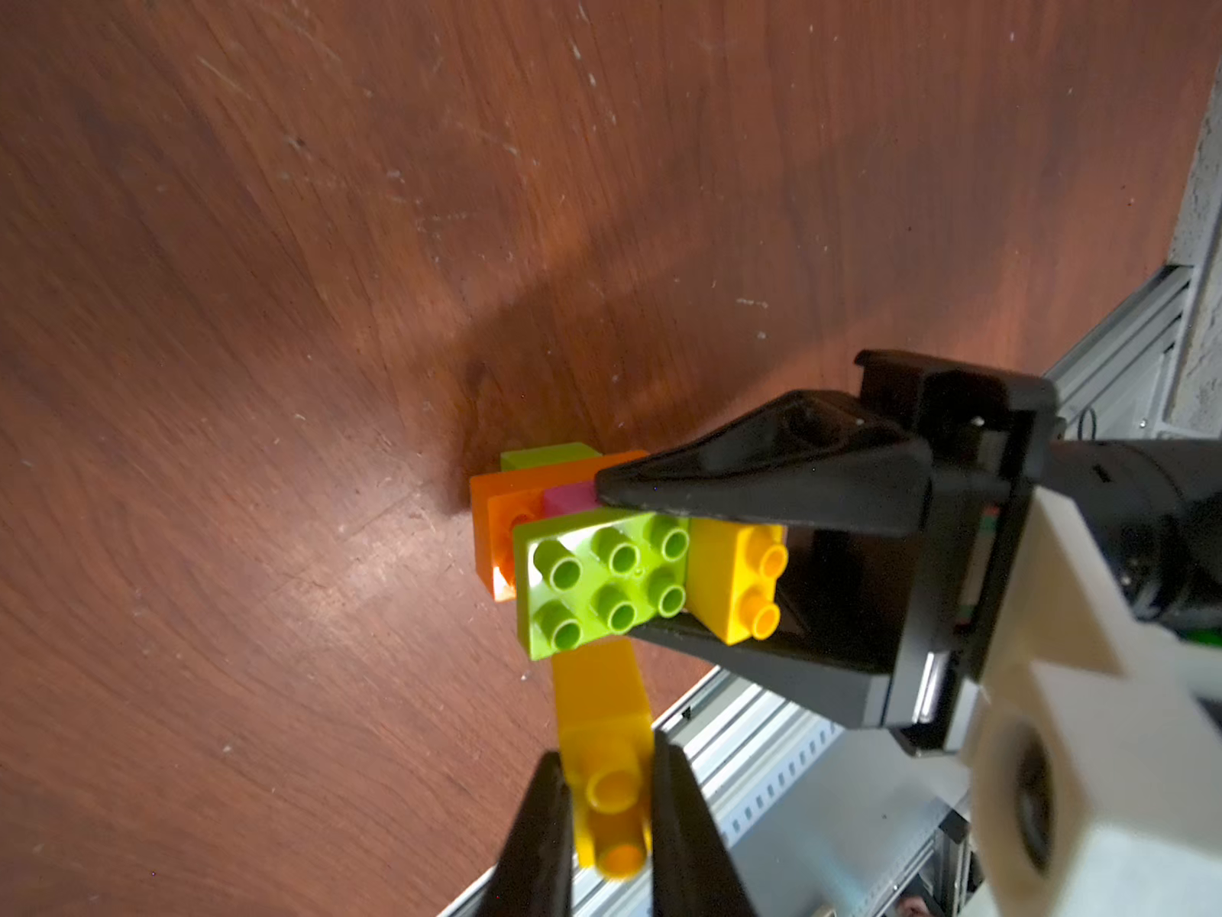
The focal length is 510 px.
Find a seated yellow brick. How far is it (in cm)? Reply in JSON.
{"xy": [739, 555], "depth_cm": 13.8}
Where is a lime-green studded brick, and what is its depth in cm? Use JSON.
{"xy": [602, 562], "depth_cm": 13.6}
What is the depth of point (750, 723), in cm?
33.0
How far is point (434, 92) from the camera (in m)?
0.137
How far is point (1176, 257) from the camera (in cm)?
44.5
